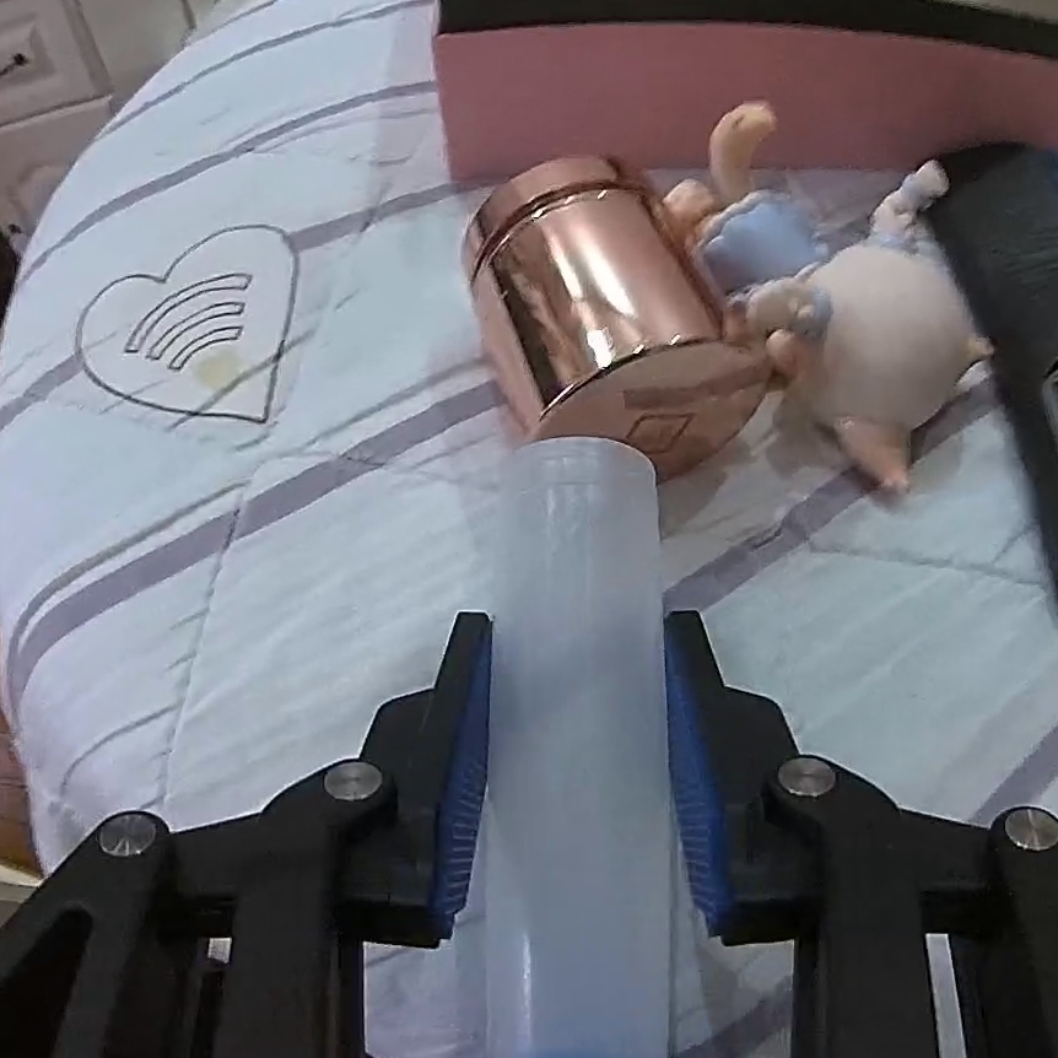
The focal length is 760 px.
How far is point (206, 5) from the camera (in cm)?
90.0
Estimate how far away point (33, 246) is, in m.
0.200
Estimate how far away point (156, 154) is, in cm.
21.3
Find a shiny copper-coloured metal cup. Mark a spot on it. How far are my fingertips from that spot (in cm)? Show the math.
Where the fingertips would meet: pixel (568, 638), depth ≈ 13.1 cm
Shiny copper-coloured metal cup: pixel (604, 334), depth ≈ 12.1 cm
Ahead = object depth - fingertip depth = 12.1 - 13.1 = -1.0 cm
Right of the fingertips ≈ 0.6 cm
Down from the fingertips ≈ -5.2 cm
Total distance = √(ahead² + right² + down²) = √((-1.0)² + 0.6² + (-5.2)²) = 5.3 cm
